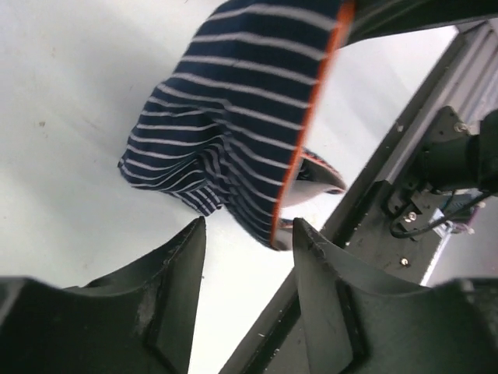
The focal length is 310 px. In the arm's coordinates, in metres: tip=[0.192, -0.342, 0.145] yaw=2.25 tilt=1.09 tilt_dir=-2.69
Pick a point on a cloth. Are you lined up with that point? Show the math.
Cloth: at (216, 138)
Spot straight below the gripper: (247, 225)
Gap right in the picture: about -0.025 m
Gap up in the picture: about 0.033 m
Picture right, in the arm's axes = (cos(yaw), sin(yaw)) = (cos(2.25), sin(2.25)) = (-0.628, 0.778)
Picture up, in the arm's axes = (-sin(yaw), cos(yaw)) = (-0.778, -0.628)
Move = gap right * picture right + gap up * picture up = -0.025 * (-0.628, 0.778) + 0.033 * (-0.778, -0.628) = (-0.010, -0.040) m
New position = tip + move = (0.192, -0.342) + (-0.010, -0.040) = (0.182, -0.382) m
Length of the move = sqrt((-0.010)^2 + (-0.040)^2) = 0.041 m
Lined up (within 0.02 m)? 0.041 >= 0.02, so no
